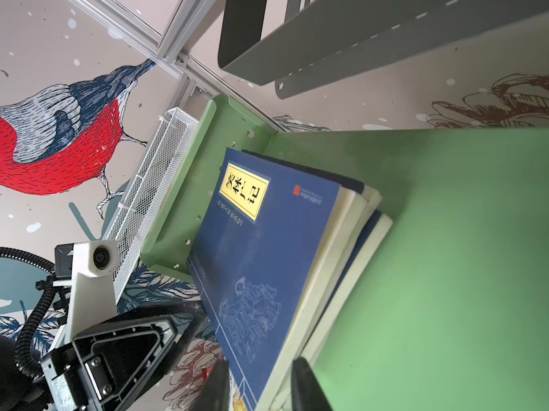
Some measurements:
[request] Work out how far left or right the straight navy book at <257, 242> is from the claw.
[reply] Around 0.003 metres left.
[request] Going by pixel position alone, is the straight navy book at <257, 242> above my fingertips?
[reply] Yes.
